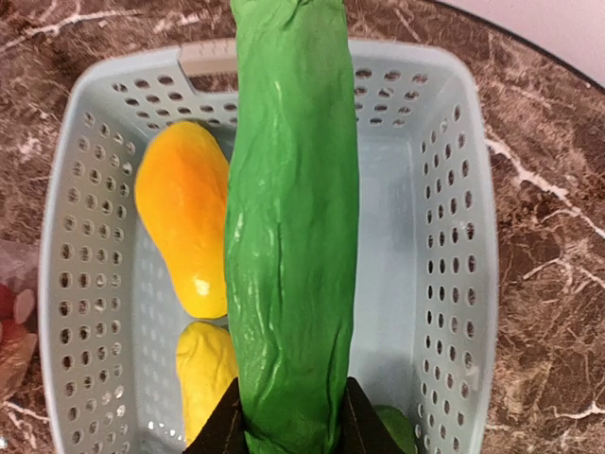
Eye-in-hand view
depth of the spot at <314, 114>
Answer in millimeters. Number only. 66
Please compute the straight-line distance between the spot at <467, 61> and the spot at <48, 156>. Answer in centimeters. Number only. 37.4
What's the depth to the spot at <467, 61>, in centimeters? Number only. 22.4
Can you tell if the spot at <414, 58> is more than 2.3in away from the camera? yes
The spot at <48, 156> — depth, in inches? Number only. 8.9
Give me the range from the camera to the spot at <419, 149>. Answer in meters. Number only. 0.192
